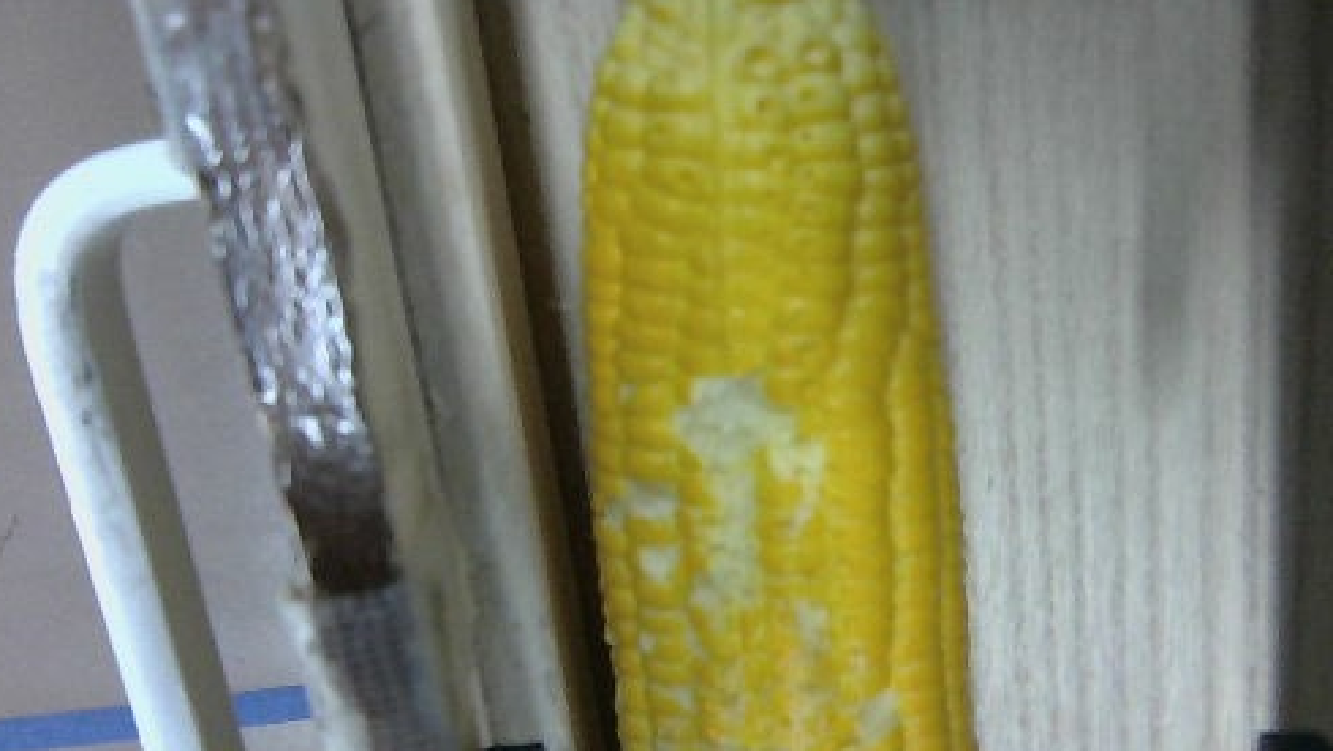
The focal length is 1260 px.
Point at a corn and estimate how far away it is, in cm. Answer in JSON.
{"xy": [779, 548], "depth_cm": 14.4}
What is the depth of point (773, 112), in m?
0.134
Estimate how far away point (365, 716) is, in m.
0.121
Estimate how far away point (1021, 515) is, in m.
0.204
